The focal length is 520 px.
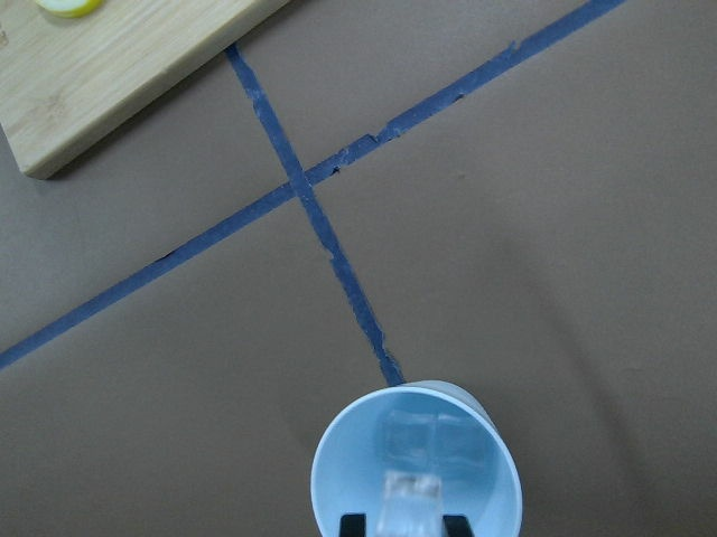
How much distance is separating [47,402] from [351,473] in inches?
8.91

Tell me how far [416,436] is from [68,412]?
22.4cm

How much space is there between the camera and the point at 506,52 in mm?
266

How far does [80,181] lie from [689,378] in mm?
361

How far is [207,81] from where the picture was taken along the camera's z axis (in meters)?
0.311

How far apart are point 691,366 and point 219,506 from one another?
25.8 centimetres

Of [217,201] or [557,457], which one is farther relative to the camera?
[217,201]

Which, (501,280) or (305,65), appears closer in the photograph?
(501,280)

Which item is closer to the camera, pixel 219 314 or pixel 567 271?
pixel 567 271

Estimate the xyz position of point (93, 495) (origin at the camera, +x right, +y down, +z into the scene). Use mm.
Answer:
(-165, 141, 319)

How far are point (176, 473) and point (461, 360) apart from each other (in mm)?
181

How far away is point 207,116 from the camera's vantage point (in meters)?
0.310

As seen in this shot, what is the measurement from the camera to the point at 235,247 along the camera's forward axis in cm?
30.1

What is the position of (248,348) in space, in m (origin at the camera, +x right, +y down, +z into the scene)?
(-0.064, 0.047, 0.297)

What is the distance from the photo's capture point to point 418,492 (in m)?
0.203

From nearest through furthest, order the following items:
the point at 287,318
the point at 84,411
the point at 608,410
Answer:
1. the point at 608,410
2. the point at 287,318
3. the point at 84,411

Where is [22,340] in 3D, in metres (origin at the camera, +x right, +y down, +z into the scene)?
(-0.221, 0.049, 0.339)

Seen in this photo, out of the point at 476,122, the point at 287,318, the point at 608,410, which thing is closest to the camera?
the point at 608,410

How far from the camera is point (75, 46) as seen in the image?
0.320m

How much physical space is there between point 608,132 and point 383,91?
0.116 meters

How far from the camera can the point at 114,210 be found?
12.77 inches

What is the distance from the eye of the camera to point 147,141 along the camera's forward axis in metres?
0.320

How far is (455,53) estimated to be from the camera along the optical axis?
273 mm
